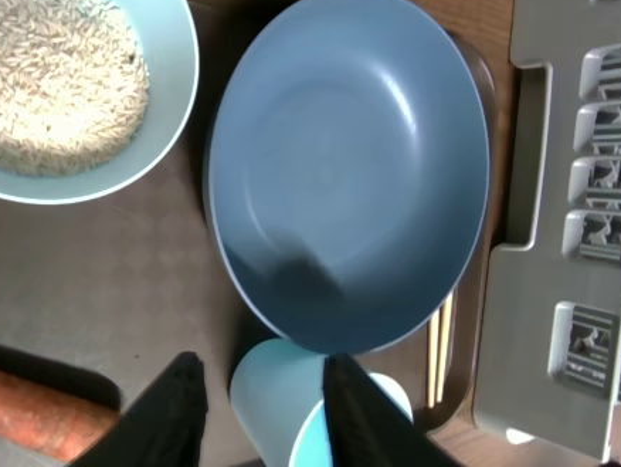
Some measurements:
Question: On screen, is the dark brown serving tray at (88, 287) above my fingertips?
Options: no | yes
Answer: yes

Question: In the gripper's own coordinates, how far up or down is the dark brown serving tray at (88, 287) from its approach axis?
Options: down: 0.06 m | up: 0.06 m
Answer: down: 0.06 m

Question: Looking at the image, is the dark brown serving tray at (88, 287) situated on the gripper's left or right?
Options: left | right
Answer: left

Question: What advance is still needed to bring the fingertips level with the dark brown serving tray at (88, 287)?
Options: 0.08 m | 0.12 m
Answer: 0.12 m

